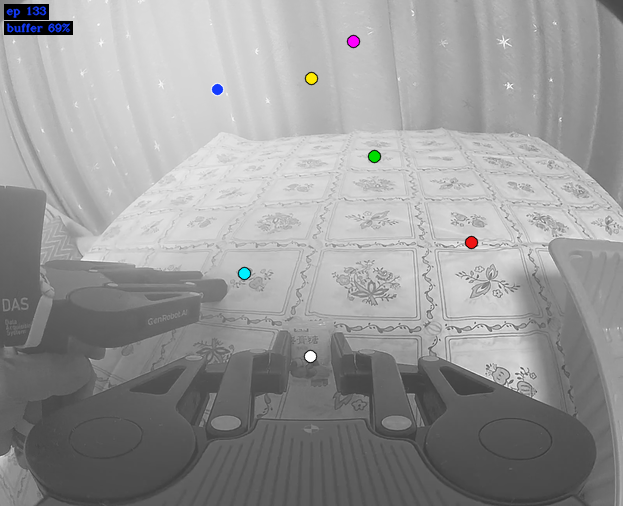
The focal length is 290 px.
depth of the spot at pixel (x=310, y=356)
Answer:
About 13.3 centimeters from the camera.
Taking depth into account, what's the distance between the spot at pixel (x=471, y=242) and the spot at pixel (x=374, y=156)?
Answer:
Roughly 24.5 centimeters in a straight line.
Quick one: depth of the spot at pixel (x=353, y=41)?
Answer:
Around 44.4 centimeters.
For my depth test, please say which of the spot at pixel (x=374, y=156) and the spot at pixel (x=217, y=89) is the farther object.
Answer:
It would be the spot at pixel (x=217, y=89).
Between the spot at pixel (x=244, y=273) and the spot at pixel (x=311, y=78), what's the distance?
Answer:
I get 56.6 centimeters.
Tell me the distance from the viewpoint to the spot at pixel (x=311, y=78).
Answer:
It's roughly 59.0 centimeters from the lens.
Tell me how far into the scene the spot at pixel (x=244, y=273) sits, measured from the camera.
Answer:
It's 26.6 centimeters away.
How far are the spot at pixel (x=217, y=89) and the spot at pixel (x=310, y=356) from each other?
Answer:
70.0 centimeters or so.
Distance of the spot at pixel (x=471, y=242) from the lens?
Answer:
The camera is 24.0 centimeters from the spot at pixel (x=471, y=242).
